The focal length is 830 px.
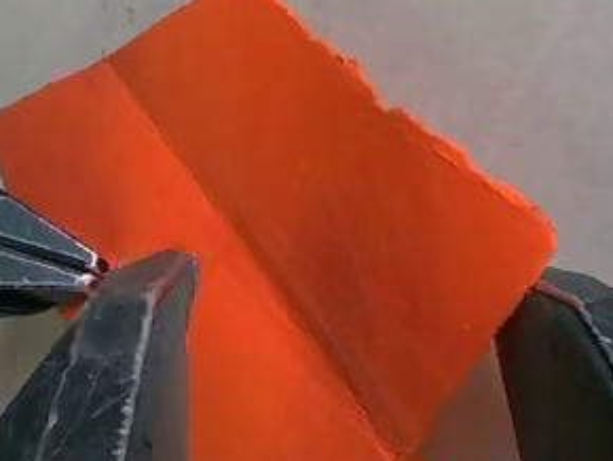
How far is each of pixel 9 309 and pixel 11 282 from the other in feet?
0.05

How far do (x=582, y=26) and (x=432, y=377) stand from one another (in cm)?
5.7

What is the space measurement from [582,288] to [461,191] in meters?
0.03

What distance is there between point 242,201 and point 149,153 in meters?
0.03

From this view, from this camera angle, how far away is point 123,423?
0.219 feet

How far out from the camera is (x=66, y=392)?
0.07m

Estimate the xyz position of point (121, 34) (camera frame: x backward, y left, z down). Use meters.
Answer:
(-0.210, 0.048, -0.051)

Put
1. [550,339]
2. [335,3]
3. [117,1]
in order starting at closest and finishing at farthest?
[550,339] < [335,3] < [117,1]

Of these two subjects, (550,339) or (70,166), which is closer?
(550,339)

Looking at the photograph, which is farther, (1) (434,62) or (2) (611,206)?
(1) (434,62)

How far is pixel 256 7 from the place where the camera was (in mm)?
151

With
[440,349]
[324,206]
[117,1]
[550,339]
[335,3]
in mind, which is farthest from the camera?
[117,1]

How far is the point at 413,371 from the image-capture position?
110 millimetres

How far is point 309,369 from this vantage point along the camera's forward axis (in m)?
0.12

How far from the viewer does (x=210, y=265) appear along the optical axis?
5.58 inches

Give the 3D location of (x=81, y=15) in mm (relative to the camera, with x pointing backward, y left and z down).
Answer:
(-228, 64, -61)

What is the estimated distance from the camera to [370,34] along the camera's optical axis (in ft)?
0.49

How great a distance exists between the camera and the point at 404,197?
11.8 cm

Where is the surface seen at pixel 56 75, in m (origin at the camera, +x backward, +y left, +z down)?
(-0.229, 0.071, -0.044)

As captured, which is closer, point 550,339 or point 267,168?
point 550,339

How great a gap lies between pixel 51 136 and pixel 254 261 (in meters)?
0.07

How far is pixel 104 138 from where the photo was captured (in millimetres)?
167

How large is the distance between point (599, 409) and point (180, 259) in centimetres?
4.6
